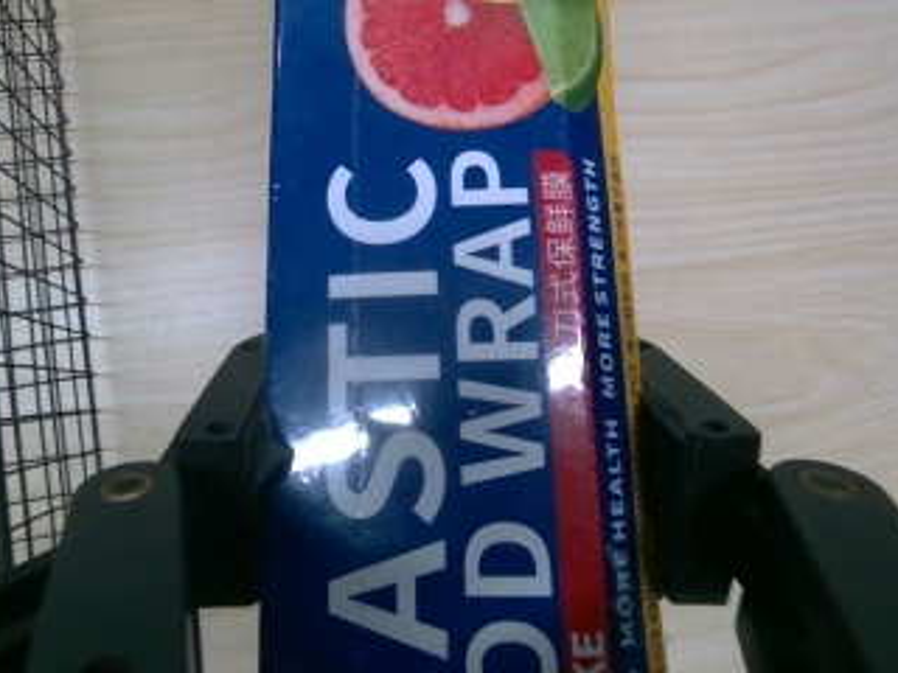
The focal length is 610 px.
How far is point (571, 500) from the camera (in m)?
0.08
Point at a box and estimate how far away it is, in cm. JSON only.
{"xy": [453, 539], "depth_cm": 7.5}
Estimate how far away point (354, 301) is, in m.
0.08
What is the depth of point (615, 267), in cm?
8.3
